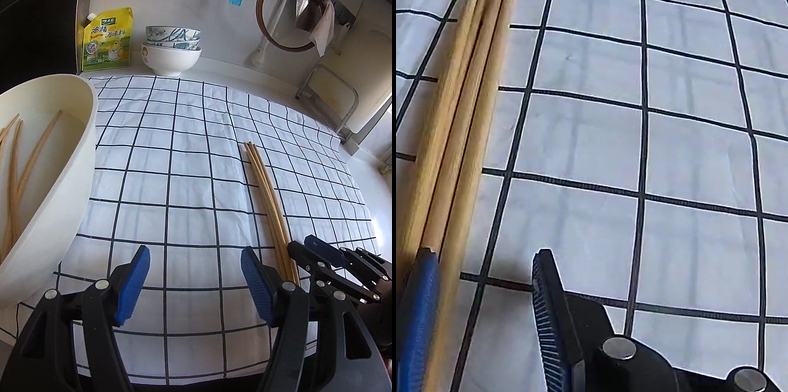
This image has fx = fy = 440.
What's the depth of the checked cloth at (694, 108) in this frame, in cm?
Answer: 17.6 cm
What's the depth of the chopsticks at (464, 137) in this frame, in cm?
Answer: 14.9 cm
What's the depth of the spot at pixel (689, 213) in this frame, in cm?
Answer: 15.2 cm
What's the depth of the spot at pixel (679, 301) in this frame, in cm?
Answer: 13.7 cm
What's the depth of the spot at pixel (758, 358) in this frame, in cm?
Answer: 13.0 cm
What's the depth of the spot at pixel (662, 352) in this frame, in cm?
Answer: 12.8 cm
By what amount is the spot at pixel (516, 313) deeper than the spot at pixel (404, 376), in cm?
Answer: 5.7 cm
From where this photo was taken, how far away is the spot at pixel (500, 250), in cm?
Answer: 13.6 cm
